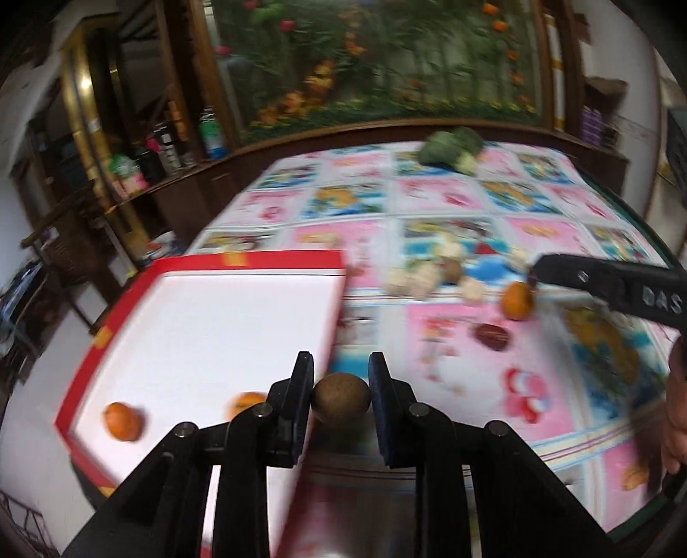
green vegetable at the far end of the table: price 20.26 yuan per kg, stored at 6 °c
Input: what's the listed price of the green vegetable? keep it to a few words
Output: 20.26 yuan per kg
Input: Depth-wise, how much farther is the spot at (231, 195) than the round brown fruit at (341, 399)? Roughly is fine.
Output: 131 cm
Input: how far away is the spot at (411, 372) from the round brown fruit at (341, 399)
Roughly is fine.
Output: 9 cm
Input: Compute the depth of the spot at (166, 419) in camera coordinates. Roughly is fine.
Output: 15 cm
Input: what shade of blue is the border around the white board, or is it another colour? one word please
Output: red
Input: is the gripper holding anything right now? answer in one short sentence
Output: yes, it has a small round brown object between its jaws.
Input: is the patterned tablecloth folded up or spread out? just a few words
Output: spread out over the table
